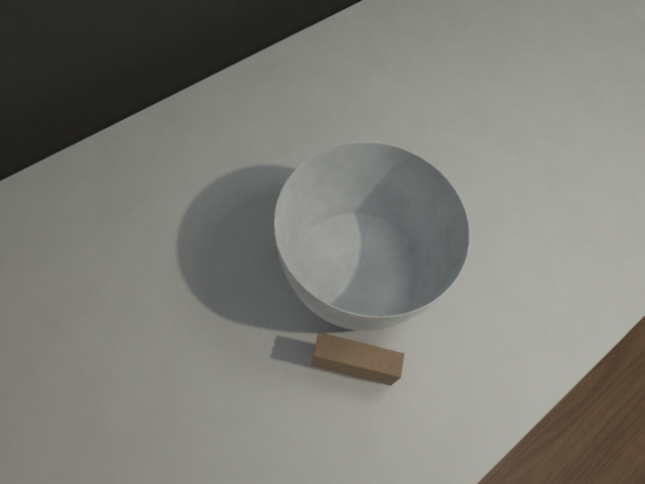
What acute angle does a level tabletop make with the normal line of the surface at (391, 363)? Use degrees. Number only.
90
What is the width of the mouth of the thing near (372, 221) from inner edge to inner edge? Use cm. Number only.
22.5
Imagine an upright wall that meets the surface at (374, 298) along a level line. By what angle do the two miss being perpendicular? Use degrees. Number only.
0
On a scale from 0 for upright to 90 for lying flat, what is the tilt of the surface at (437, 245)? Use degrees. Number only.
12
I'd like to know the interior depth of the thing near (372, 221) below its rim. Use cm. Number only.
13.9
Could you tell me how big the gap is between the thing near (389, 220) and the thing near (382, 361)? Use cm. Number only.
1.3
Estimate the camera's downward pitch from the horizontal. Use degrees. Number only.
64
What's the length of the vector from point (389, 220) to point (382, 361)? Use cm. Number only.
22.4
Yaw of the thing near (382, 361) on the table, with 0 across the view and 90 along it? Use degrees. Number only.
13
